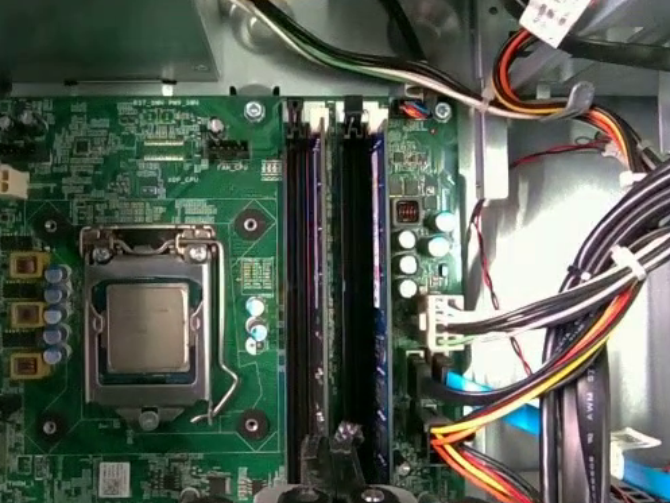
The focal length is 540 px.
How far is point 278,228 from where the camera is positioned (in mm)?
203

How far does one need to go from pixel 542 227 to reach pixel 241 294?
0.13 metres

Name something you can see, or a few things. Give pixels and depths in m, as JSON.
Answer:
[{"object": "slot rails", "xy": [347, 285], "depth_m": 0.200}, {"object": "motherboard", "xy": [138, 162], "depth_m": 0.199}]

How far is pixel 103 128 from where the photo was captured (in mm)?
198

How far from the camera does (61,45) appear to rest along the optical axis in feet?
0.56

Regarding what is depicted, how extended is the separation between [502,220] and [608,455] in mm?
103

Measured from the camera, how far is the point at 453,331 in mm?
180

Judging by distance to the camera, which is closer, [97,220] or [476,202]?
[97,220]

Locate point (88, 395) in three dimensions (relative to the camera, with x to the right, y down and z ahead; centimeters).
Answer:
(-9.0, 5.3, 18.9)

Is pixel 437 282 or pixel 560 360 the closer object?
pixel 560 360

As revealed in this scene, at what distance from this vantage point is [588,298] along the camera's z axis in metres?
0.16

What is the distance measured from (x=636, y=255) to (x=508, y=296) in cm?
7.0

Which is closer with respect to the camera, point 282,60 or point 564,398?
point 564,398

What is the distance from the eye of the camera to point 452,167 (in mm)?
211

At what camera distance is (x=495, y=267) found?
0.23m

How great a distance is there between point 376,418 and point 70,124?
0.521 feet

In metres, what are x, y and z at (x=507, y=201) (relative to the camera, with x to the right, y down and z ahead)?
(0.072, -0.021, 0.229)

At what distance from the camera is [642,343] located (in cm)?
23.5
